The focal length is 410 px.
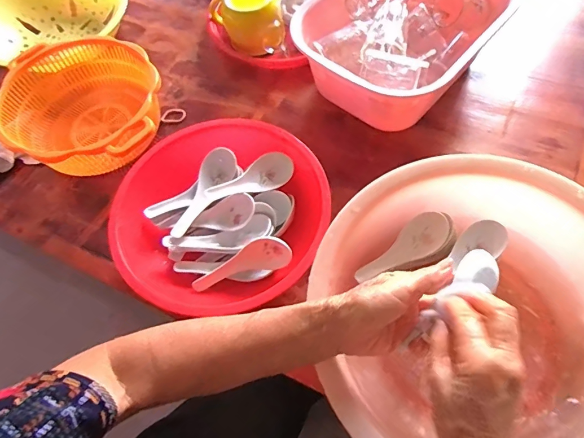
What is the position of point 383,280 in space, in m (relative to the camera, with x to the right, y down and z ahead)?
(0.079, 0.052, 0.347)

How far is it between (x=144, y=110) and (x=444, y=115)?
428 millimetres

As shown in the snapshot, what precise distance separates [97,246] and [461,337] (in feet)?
1.579

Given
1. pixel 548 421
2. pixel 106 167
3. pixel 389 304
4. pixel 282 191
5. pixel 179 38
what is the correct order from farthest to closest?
pixel 179 38
pixel 106 167
pixel 282 191
pixel 548 421
pixel 389 304

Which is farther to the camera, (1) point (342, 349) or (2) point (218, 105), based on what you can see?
(2) point (218, 105)

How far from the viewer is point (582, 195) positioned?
40.5 centimetres

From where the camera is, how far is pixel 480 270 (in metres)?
0.363

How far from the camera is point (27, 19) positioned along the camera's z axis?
0.776 m

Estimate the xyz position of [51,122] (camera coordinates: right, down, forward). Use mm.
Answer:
(-389, -157, 684)

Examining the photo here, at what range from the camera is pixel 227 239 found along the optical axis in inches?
20.26

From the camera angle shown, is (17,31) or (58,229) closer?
(58,229)

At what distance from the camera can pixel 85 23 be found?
2.610 feet

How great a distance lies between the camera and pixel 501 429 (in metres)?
0.268

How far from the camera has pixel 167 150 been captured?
531 millimetres

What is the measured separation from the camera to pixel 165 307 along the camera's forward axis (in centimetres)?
45.2

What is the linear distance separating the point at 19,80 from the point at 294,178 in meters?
0.439

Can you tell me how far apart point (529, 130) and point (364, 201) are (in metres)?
0.323

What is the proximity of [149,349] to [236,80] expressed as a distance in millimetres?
477

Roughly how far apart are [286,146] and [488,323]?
0.323 meters

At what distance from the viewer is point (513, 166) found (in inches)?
16.57

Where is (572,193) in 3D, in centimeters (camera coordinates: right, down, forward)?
(28.9, -2.6, 40.8)

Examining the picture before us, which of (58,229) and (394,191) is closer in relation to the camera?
(394,191)

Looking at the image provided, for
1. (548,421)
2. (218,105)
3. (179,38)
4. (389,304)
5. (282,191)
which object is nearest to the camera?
(389,304)
